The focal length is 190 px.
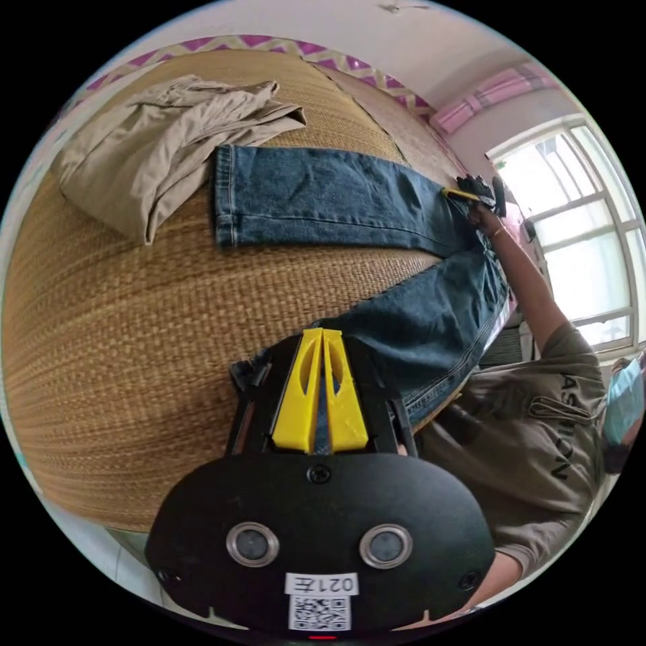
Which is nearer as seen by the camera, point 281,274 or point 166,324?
point 166,324

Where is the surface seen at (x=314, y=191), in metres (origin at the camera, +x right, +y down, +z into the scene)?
(-0.018, -0.239, 0.278)

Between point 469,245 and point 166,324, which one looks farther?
point 469,245

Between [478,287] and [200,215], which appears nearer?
[200,215]

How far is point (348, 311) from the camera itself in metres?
0.289

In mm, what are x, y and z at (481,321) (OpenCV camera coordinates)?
(520, -27, 504)

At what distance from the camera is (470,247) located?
0.605 m

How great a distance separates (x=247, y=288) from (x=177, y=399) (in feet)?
0.535

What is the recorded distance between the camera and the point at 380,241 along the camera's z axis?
33.2 centimetres

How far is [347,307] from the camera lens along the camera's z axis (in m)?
0.292

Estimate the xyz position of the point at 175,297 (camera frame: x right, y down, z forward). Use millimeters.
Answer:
(-183, -39, 189)

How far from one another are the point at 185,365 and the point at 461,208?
1.110 meters

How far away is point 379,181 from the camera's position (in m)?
0.371

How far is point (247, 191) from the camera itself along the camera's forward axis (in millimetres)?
224

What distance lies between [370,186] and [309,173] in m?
0.155

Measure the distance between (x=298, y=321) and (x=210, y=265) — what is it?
139mm

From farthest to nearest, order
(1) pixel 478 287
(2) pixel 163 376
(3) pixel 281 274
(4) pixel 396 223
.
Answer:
(1) pixel 478 287 > (4) pixel 396 223 > (3) pixel 281 274 > (2) pixel 163 376

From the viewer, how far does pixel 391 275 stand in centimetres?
35.2

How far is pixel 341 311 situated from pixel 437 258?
37.8 cm

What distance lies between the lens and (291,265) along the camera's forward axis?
25.8 cm

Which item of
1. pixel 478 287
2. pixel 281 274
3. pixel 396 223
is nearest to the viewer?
pixel 281 274

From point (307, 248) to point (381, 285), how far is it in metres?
0.149

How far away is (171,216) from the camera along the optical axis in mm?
186
